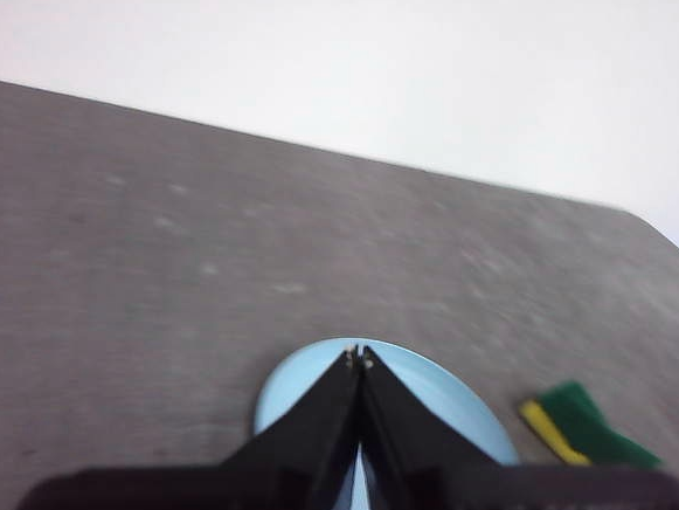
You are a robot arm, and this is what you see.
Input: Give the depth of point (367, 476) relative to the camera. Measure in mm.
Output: The distance from the camera to point (367, 476) comes out to 110 millimetres.
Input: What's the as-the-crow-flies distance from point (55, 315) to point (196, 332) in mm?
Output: The direct distance between point (55, 315) and point (196, 332) works out to 101 millimetres.
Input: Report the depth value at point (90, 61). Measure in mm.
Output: Point (90, 61) appears at a camera distance of 666 millimetres.
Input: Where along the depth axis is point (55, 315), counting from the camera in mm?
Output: Looking through the camera, point (55, 315) is about 398 millimetres away.
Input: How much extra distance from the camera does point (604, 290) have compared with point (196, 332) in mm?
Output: Relative to the camera, point (604, 290) is deeper than point (196, 332) by 336 millimetres.
